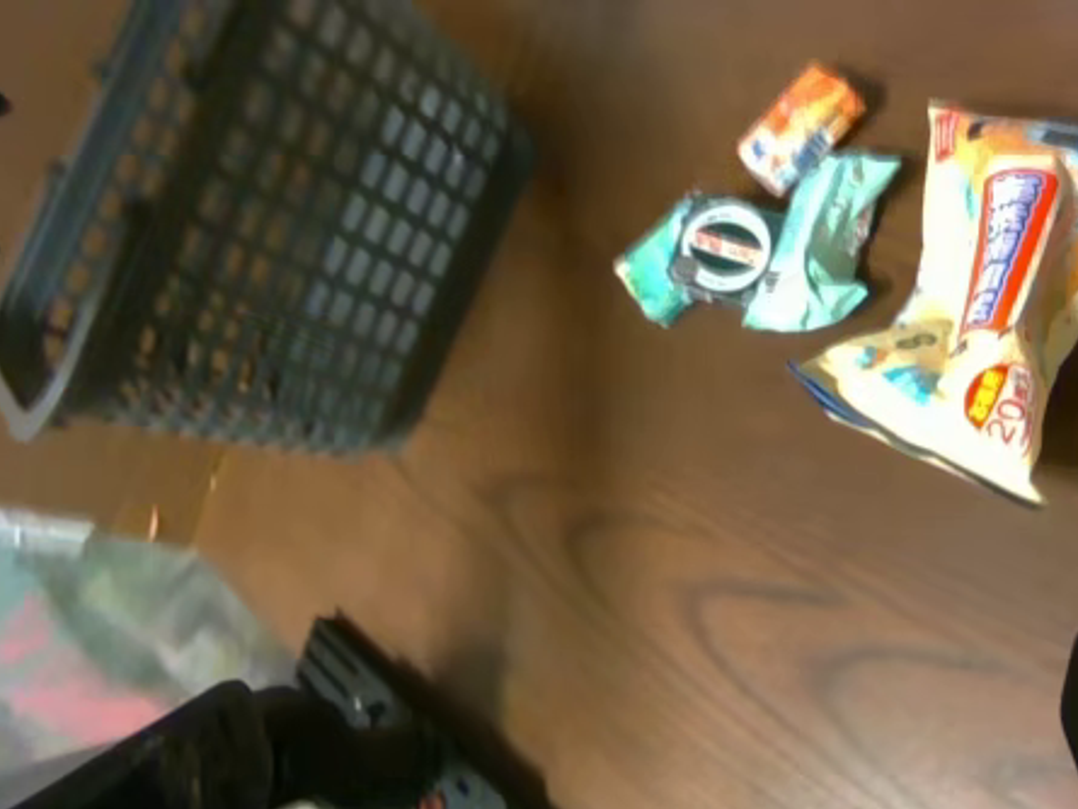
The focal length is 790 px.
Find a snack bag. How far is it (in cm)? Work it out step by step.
Pixel: (1045, 190)
Endpoints: (909, 454), (1065, 123)
Span in the image = √((1065 − 909)² + (454 − 123)²) = 366 px
Real span ≈ 17.5 cm
Depth = focal length × real span ÷ span in the image = 790 × 17.5 ÷ 366 = 37.8 cm
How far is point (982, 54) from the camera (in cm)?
45.9
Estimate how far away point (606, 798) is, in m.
0.481
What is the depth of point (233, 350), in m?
0.560
